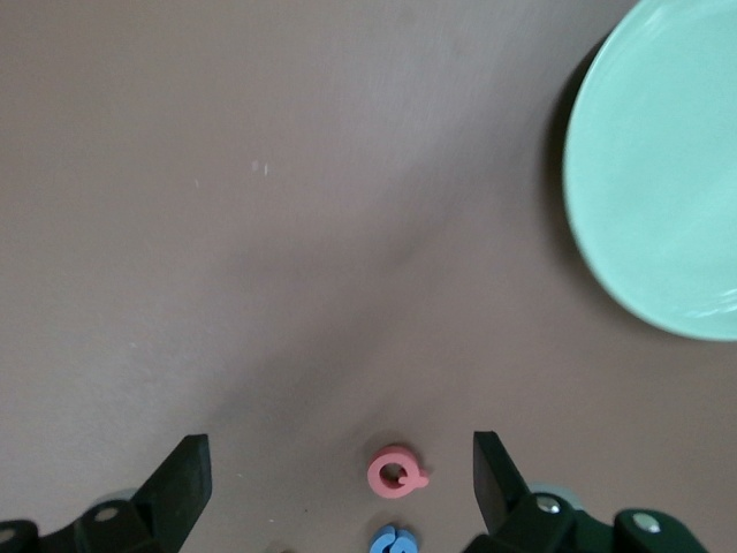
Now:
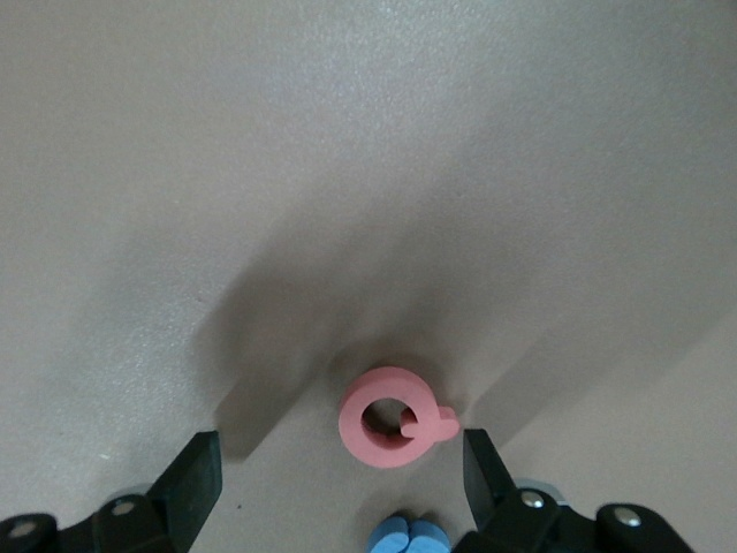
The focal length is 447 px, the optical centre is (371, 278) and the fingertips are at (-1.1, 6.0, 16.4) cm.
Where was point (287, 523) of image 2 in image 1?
[329, 523]
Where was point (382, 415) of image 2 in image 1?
[389, 471]
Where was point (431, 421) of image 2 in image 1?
[414, 476]
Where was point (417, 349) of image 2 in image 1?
[411, 439]
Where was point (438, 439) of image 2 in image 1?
[417, 486]
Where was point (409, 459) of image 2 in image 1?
[401, 495]
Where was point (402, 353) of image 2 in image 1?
[403, 440]
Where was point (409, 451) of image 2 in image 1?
[401, 490]
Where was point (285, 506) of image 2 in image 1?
[330, 513]
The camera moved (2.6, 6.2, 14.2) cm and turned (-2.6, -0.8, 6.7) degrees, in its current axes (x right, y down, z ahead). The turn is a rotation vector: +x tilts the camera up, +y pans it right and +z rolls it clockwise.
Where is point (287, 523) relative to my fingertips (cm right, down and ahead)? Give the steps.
In image 1: (329, 523)
Lens distortion: small
Without the rotation = (329, 523) rotated by (2.6, 0.8, -6.7) degrees = (363, 500)
Parallax in x = 363 - 287 = 76 px
Pixels from centre = 363 - 371 = -8 px
Depth = (focal length × move right - pixels from centre × move ahead) / parallax = (447 × 2.6 - (-8) × 14.2) / 76 = (1162.2 - (-113.6)) / 76 = 1275.8 / 76 = 16.8 cm
Right of the camera ≈ -3.2 cm
Down from the camera ≈ 9.4 cm
From the fingertips = (right, down, depth) - fingertips = (-3.2, 9.4, 16.8) - (-1.1, 6.0, 16.4) = (-2.1, 3.4, 0.4) cm
Would the fingertips close on that exact spot? no
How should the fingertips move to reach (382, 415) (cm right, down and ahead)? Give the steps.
In image 1: (389, 471)
Lens distortion: small
Without the rotation = (389, 471) rotated by (2.6, 0.8, -6.7) degrees = (416, 444)
Parallax in x = 416 - 382 = 34 px
Pixels from centre = 416 - 371 = 45 px
Depth = (focal length × move right - pixels from centre × move ahead) / parallax = (447 × 2.6 - 45 × 14.2) / 34 = (1162.2 - 639) / 34 = 523.2 / 34 = 15.4 cm
Right of the camera = (x - centre x) × depth / focal length = (382 - 371) × 15.4 / 447 = 0.4 cm
Down from the camera = (y - centre y) × depth / focal length = (415 - 278) × 15.4 / 447 = 4.7 cm
From the fingertips = (right, down, depth) - fingertips = (0.4, 4.7, 15.4) - (-1.1, 6.0, 16.4) = (1.5, -1.3, -1.0) cm
Would the fingertips close on that exact spot? maybe
